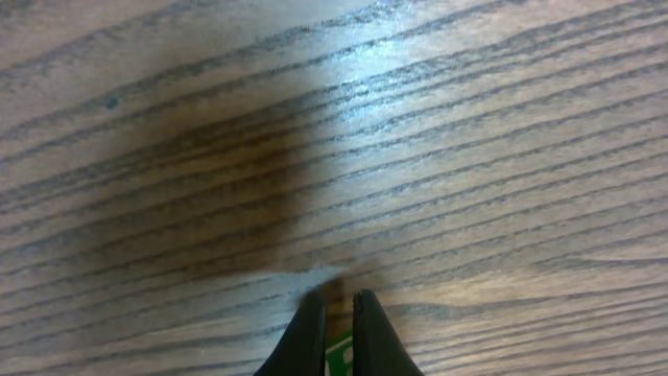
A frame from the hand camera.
<question>What's the camera's distance to pixel (x=236, y=259)? Use m.</question>
<answer>0.106m</answer>
<question>Please tell me the depth of pixel (x=186, y=67) as seen from the camera. Use m.</question>
<answer>0.092m</answer>
<question>depth from camera for pixel (x=602, y=205)
Use m.</question>
<answer>0.120m</answer>
<question>Pixel (x=257, y=122) — depth? Use m.</question>
<answer>0.098m</answer>
